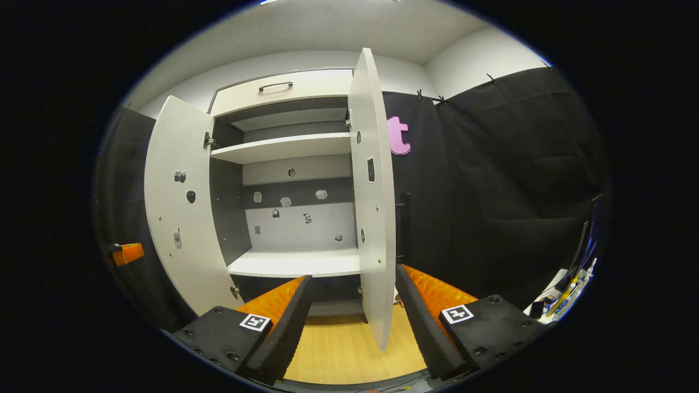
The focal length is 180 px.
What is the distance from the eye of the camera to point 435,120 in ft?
3.662

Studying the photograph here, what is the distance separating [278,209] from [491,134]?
4.488ft

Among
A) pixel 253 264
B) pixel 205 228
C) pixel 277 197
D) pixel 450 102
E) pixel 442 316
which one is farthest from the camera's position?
pixel 450 102

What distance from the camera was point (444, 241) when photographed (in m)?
1.145

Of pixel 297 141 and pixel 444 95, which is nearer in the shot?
pixel 297 141

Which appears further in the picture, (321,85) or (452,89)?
(452,89)

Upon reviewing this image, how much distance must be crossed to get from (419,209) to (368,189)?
34.57 inches

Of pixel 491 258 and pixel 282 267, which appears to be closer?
pixel 282 267

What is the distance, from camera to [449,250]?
3.820 ft

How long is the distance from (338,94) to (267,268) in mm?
748

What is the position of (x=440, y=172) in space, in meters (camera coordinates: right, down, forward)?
(0.651, -0.234, 1.127)

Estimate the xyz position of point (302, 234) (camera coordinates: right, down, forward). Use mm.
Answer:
(-239, 192, 826)

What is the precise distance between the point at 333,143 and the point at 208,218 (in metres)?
0.539

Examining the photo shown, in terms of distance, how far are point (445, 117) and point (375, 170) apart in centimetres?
131.6

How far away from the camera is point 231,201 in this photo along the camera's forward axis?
63.7 cm

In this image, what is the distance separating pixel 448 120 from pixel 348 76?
1.013 meters

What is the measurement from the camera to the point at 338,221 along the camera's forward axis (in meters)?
0.846

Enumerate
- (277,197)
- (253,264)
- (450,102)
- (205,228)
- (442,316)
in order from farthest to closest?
1. (450,102)
2. (277,197)
3. (253,264)
4. (205,228)
5. (442,316)

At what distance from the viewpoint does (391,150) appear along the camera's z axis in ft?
3.442

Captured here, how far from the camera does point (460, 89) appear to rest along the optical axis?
919 mm

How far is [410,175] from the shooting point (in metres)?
1.080

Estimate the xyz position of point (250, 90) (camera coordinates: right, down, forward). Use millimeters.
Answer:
(-365, -456, 433)

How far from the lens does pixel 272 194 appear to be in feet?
2.600
